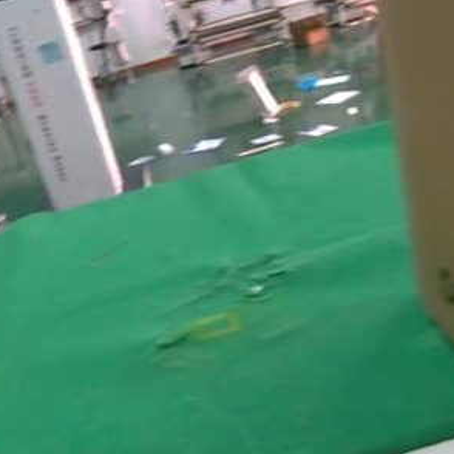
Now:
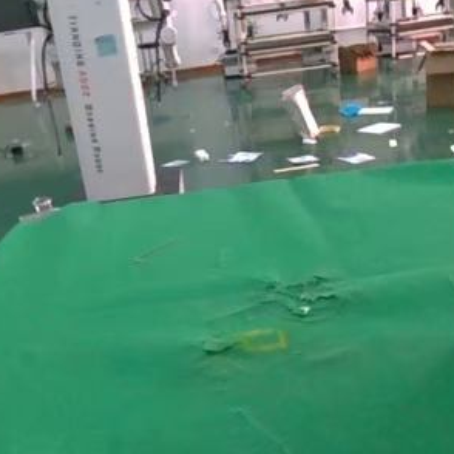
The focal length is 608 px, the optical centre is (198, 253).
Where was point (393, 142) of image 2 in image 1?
[352, 110]
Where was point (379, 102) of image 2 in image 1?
[335, 72]
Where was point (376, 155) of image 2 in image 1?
[338, 124]
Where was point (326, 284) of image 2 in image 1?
[276, 261]
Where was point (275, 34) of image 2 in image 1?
[224, 18]
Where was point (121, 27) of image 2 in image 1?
[62, 32]
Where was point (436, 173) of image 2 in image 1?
[379, 136]
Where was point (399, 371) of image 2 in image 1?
[349, 337]
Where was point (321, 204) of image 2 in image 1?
[270, 182]
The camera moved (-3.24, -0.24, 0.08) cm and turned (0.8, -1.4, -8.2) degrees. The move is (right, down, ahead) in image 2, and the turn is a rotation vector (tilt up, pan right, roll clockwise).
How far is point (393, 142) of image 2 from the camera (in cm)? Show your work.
Same point in image 1: (352, 110)
Lens distortion: small
With the camera's turn undone = (352, 110) rotated by (-0.8, 1.4, 8.2) degrees = (386, 142)
Parallax in x = 386 - 393 = -7 px, too small to triangulate
Depth: about 321.5 cm
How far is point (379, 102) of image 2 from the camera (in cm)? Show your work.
Same point in image 1: (335, 72)
Lens distortion: small
With the camera's turn undone = (335, 72) rotated by (-0.8, 1.4, 8.2) degrees = (374, 103)
Parallax in x = 374 - 379 = -5 px, too small to triangulate
Depth: about 391.3 cm
